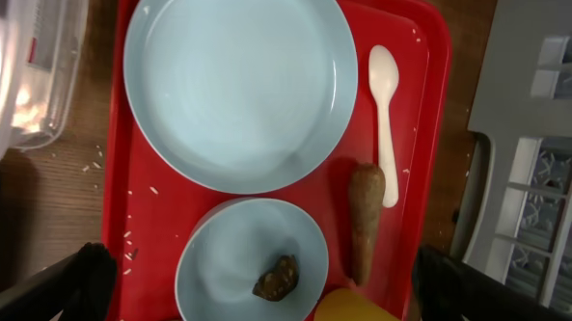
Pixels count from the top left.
<question>How much do I need to move up or down, in my own frame, to center the gripper on the white spoon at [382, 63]? Reply in plain English.</question>
<answer>It's 0.7 inches up.</answer>
<question>How far does the hand need to go straight ahead to be even with the red serving tray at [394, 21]? Reply in plain English.</question>
<answer>Still 9.8 inches.</answer>
<question>Distance and direction, both horizontal and vertical, from the gripper's aim to the red serving tray? Reply in plain English.</question>
<answer>That's 4.9 inches right and 2.0 inches up.</answer>
<question>what's the side-to-side gap from the fingers to the white spoon
Reply in plain English.</question>
<answer>Around 4.4 inches right.</answer>
<question>How far forward, along the gripper's axis, is the white spoon from the tips of the jaws? Reply in plain English.</question>
<answer>About 8.9 inches, forward only.</answer>
